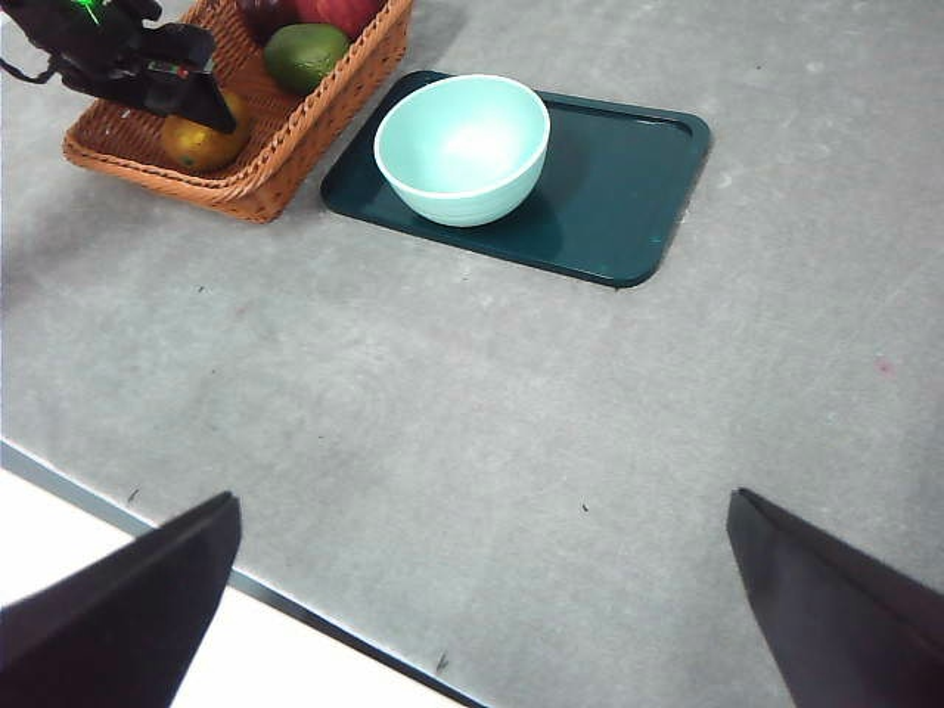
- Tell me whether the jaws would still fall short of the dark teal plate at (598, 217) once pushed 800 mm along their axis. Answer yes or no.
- No
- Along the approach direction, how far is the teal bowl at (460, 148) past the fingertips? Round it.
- 42 cm
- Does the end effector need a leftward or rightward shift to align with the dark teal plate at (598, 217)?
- Right
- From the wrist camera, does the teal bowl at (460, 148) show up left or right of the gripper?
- Left
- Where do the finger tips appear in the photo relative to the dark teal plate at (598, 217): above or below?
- Below
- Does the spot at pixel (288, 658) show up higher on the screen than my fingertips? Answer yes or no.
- No
